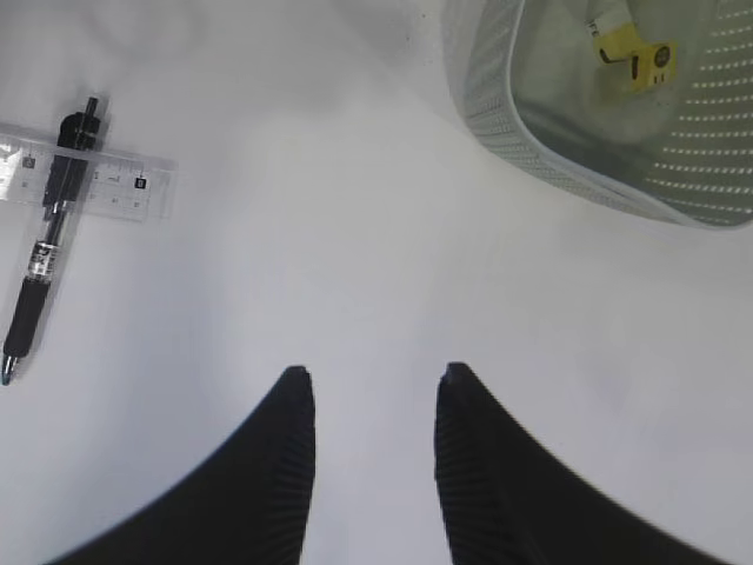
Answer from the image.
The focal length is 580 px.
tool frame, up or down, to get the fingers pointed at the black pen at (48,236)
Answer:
down
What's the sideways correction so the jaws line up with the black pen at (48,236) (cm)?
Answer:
15.5 centimetres left
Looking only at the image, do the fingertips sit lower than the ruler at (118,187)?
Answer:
yes
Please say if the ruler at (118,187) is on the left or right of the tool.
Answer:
left
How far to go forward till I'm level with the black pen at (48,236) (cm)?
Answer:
approx. 16.8 centimetres
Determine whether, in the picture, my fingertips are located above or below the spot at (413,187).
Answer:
below
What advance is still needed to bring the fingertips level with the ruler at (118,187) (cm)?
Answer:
approx. 18.0 centimetres
